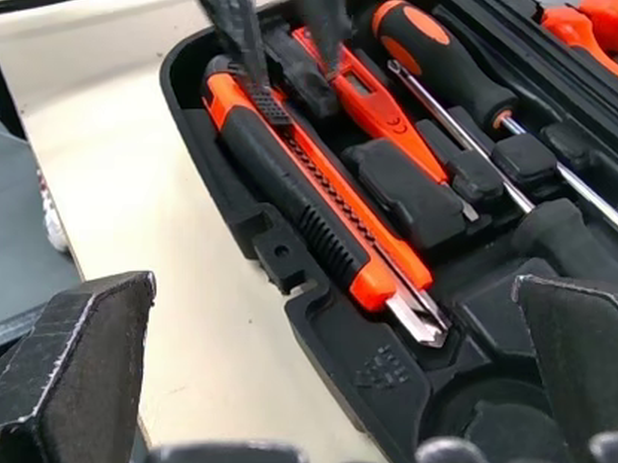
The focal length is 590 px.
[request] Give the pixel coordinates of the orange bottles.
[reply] no orange bottles in view
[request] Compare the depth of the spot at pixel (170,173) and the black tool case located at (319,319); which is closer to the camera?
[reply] the black tool case located at (319,319)
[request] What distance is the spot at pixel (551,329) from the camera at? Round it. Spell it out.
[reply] four inches
